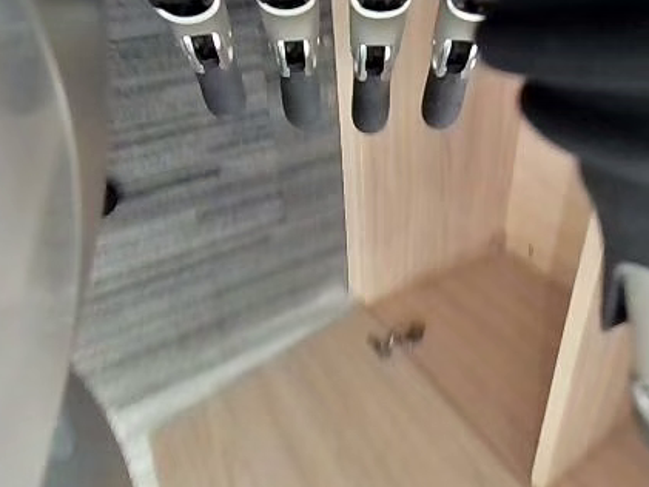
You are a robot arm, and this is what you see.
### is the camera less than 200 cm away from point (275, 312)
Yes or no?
Yes.

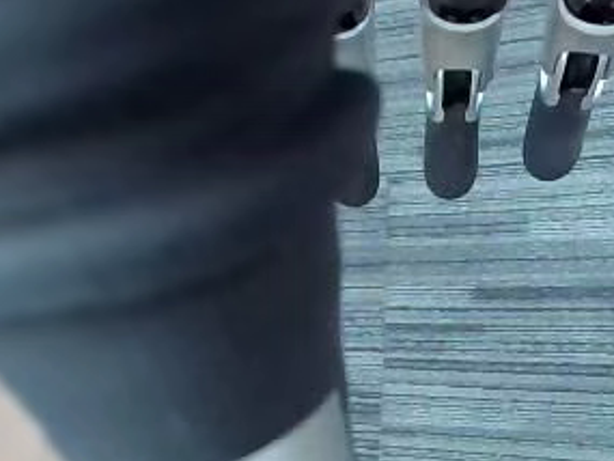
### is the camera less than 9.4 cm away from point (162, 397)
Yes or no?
Yes.

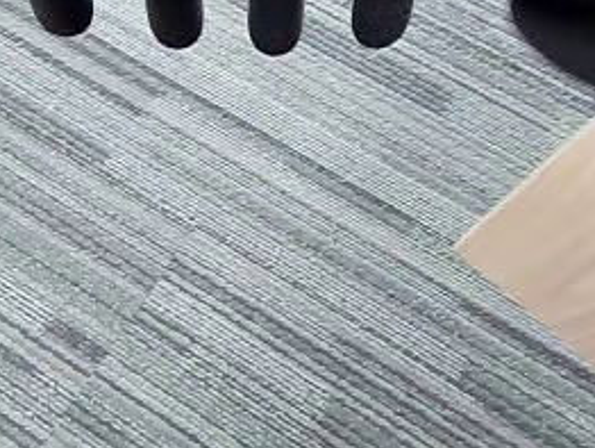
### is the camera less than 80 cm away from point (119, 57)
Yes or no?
Yes.

